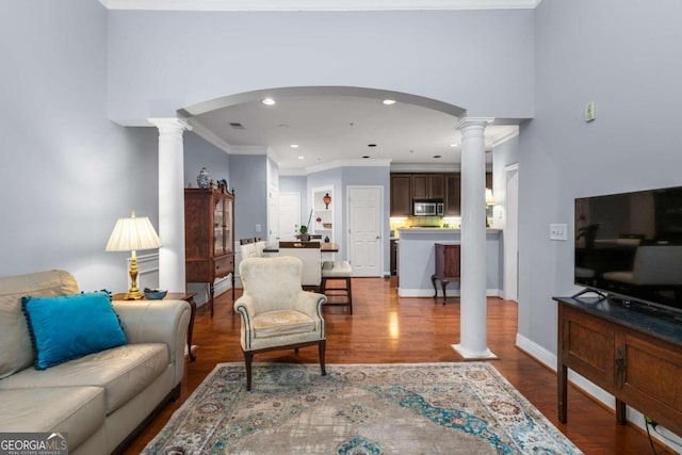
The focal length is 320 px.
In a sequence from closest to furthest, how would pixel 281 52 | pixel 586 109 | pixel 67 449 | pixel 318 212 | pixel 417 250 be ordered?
1. pixel 67 449
2. pixel 586 109
3. pixel 281 52
4. pixel 417 250
5. pixel 318 212

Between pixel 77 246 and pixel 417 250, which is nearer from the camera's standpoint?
pixel 77 246

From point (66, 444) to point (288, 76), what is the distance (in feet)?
9.30

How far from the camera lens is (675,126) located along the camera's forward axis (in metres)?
1.75

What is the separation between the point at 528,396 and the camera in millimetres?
2332

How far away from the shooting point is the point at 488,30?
292 cm

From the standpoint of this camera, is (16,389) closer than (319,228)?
Yes

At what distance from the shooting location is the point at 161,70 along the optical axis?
9.59ft

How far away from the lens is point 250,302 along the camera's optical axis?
265cm

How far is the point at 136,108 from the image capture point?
2.92 metres

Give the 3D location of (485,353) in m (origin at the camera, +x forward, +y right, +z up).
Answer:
(2.99, 1.33, -1.16)

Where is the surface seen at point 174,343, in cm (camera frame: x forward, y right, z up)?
(221, -114, -79)

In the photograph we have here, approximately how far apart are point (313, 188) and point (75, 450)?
23.1 ft

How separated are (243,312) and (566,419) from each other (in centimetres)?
226

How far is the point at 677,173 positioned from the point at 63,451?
3.22m

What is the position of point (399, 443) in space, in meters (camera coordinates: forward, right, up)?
(1.81, 0.33, -1.21)

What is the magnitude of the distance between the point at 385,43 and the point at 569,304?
8.32ft

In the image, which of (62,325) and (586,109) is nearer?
(62,325)

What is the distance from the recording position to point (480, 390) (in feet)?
7.85

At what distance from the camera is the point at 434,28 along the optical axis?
2922mm

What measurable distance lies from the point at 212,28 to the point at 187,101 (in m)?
0.70

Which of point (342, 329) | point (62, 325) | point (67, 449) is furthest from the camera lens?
point (342, 329)

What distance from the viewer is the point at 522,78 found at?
295 cm
